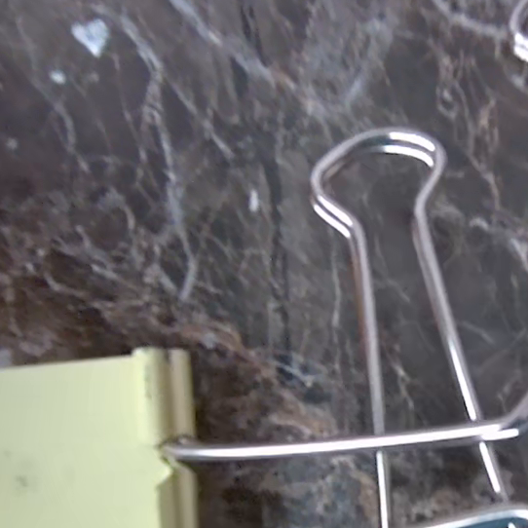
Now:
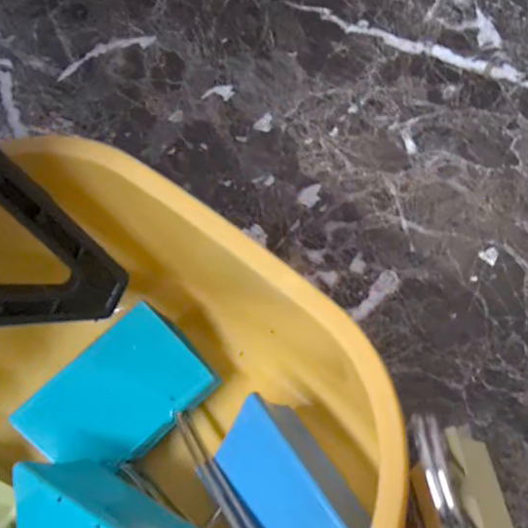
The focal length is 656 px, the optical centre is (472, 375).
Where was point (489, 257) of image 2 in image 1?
[91, 39]
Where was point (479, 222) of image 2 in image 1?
out of view
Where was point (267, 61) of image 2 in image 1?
out of view
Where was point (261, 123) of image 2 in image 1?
out of view
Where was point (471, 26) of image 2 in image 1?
out of view
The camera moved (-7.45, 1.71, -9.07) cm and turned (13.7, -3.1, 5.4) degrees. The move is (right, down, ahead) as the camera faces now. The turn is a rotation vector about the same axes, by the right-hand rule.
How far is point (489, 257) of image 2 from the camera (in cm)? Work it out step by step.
Same point in image 1: (91, 39)
Lens distortion: small, but non-square pixels can throw off triangulation
Estimated depth ≈ 22.8 cm
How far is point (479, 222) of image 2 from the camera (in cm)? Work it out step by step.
Same point in image 1: out of view, so can't triangulate
Estimated depth ≈ 23.2 cm
